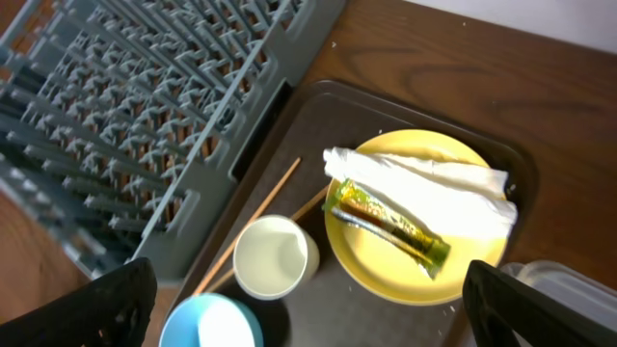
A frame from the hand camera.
[request] my fingertips and the yellow plate at pixel (380, 266), less than 0.6 m apart?
[reply] Yes
[request] Lining up with the light blue bowl at pixel (208, 312) — what's the left/right and up/down move for the gripper?
[reply] Left by 0.119 m, then down by 0.240 m
[request] which way to nudge the arm for the white bowl at pixel (275, 252), left or right
[reply] Left
